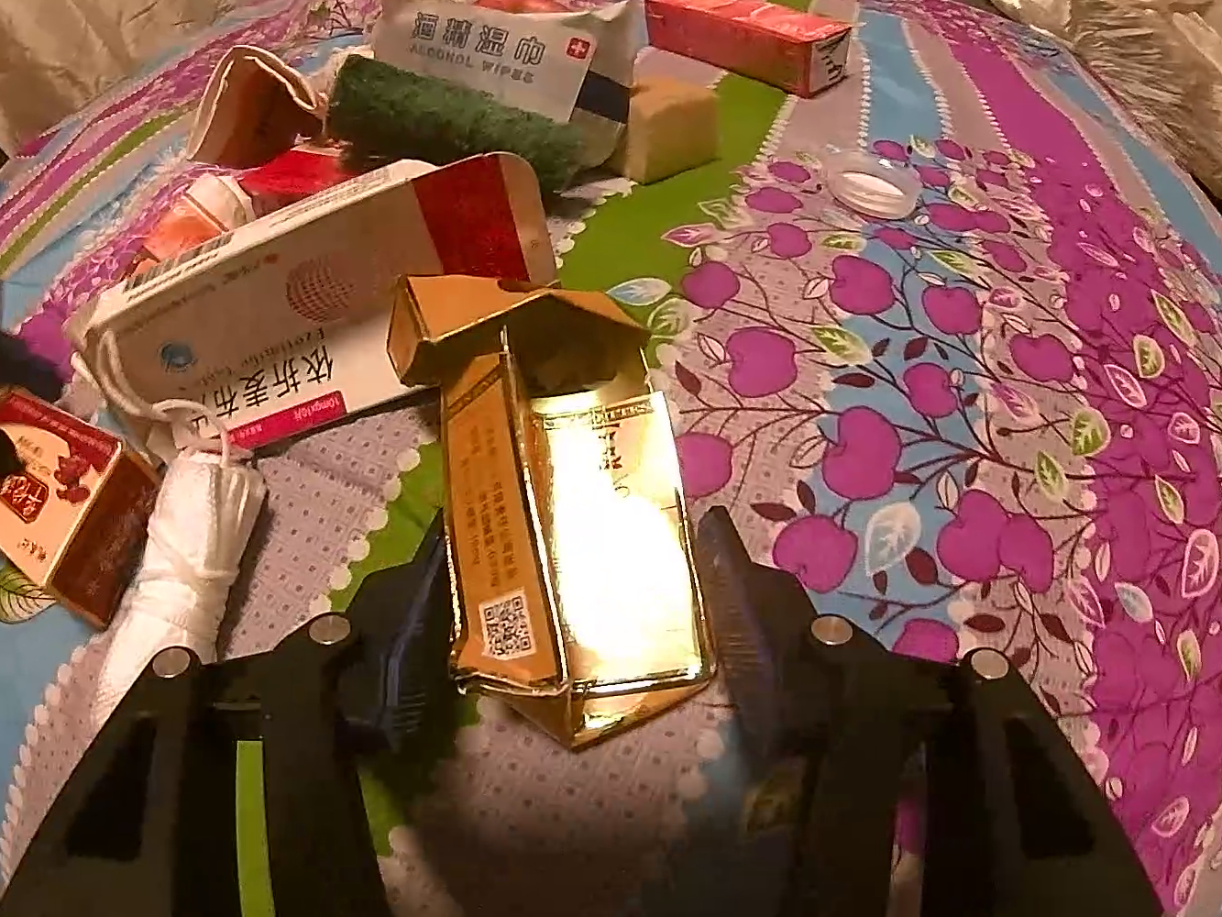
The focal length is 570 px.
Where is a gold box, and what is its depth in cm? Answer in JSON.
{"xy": [579, 611], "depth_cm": 9.5}
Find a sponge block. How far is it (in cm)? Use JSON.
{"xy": [671, 114], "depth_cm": 19.7}
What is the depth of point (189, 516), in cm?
11.0
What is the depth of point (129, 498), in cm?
11.2
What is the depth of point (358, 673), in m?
0.067
